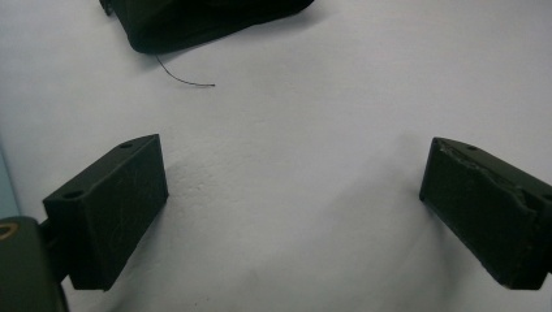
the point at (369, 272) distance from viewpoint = 8.9 centimeters.
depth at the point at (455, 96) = 11.9 centimeters.
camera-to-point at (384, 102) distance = 11.6 centimeters.
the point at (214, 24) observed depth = 12.4 centimeters.
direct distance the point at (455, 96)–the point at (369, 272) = 8.3 centimeters.
